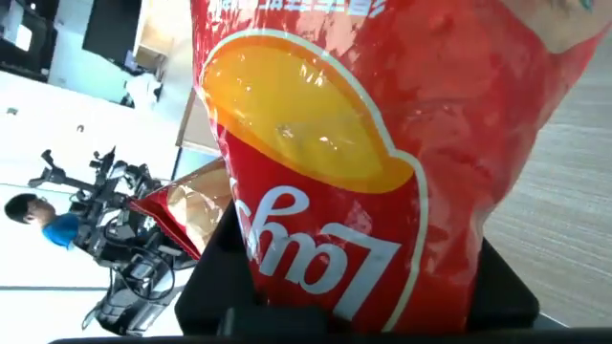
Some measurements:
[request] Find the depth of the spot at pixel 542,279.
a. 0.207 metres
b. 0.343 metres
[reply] b
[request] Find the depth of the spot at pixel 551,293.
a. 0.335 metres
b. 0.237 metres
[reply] a
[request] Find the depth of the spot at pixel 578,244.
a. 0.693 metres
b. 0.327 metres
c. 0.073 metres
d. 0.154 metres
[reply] b
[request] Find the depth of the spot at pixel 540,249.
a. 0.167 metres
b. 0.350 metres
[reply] b
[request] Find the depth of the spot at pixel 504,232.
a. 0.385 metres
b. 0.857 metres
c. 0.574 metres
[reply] a
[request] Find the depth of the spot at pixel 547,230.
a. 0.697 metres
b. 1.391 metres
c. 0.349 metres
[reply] c
